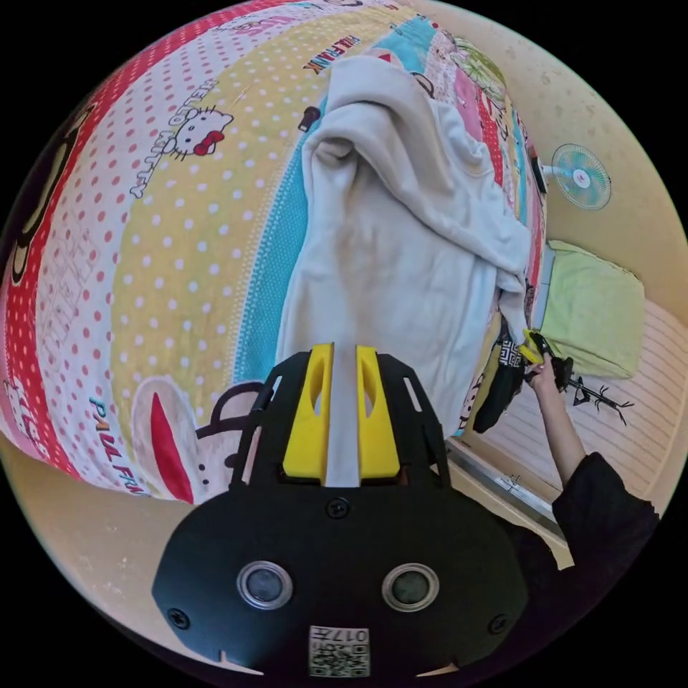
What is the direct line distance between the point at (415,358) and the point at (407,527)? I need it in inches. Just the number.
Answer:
10.0
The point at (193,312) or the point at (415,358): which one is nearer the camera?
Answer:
point at (193,312)
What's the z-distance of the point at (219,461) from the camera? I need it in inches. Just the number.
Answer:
6.1
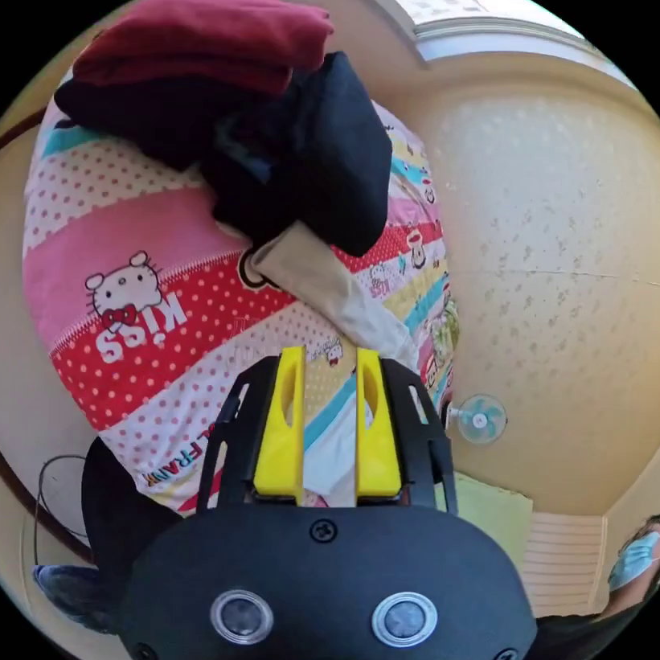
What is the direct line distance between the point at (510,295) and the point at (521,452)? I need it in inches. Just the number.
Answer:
49.4
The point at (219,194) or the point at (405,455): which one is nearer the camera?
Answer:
point at (405,455)
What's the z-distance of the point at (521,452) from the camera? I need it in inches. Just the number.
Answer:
48.2
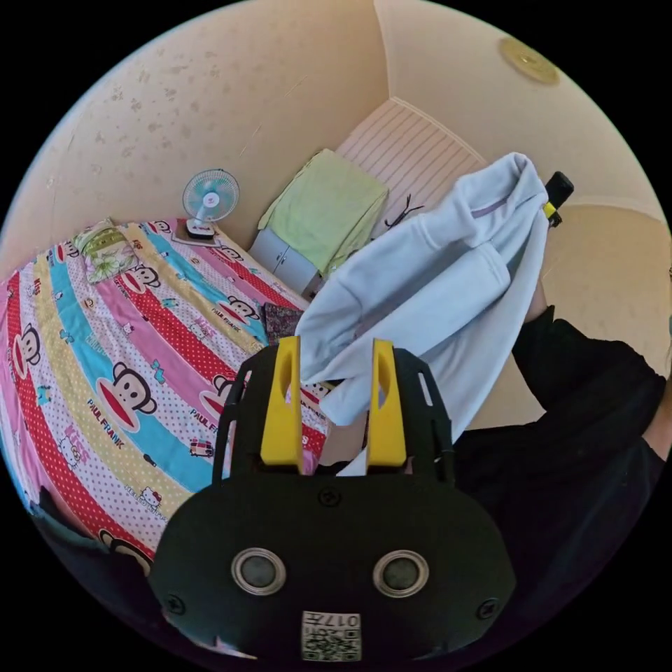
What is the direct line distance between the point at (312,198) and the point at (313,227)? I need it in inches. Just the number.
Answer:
11.4
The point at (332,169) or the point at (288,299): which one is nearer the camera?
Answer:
point at (288,299)
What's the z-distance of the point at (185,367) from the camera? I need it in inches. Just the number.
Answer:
19.2
